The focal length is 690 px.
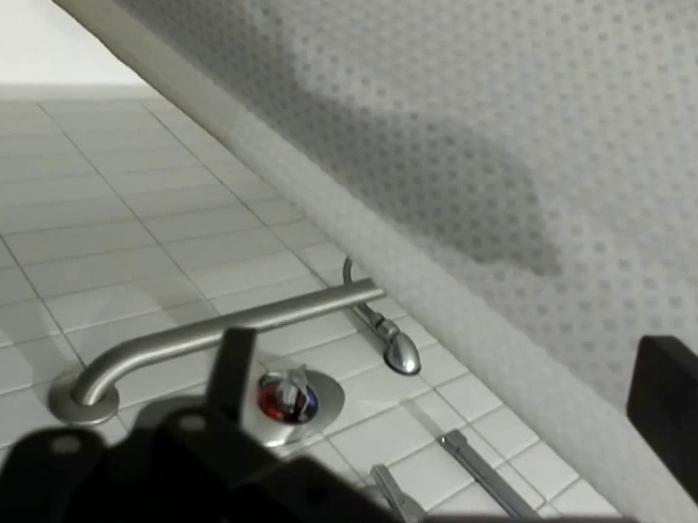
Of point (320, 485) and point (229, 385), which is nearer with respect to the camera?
point (320, 485)

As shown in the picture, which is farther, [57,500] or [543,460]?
[543,460]

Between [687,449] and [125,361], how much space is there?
807 millimetres

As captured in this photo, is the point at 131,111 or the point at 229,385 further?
the point at 131,111

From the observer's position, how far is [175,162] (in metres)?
1.404

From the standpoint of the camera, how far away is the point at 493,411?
1058 millimetres

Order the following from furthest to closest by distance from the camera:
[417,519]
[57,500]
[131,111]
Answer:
[131,111] → [417,519] → [57,500]

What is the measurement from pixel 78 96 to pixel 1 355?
853mm

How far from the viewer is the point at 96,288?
3.286 feet

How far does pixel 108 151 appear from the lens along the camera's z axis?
135.9cm

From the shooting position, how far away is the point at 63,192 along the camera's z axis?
119.0 centimetres

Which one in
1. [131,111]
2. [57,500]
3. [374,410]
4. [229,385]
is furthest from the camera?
[131,111]

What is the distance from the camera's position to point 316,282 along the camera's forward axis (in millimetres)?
1185

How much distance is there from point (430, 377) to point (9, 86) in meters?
1.068

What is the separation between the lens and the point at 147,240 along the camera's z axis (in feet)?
3.760

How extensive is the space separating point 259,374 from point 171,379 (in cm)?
12.7

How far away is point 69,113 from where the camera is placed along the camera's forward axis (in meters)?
1.446

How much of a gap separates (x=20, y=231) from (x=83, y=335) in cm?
26.0

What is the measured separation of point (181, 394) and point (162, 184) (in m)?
0.550

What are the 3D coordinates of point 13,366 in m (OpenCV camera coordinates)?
(-0.419, 0.131, 0.839)

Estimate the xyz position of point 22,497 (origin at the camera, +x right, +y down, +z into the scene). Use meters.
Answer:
(-0.044, 0.032, 0.090)

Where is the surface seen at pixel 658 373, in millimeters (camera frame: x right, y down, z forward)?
(67, 24, 151)

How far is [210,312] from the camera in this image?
103.6 centimetres
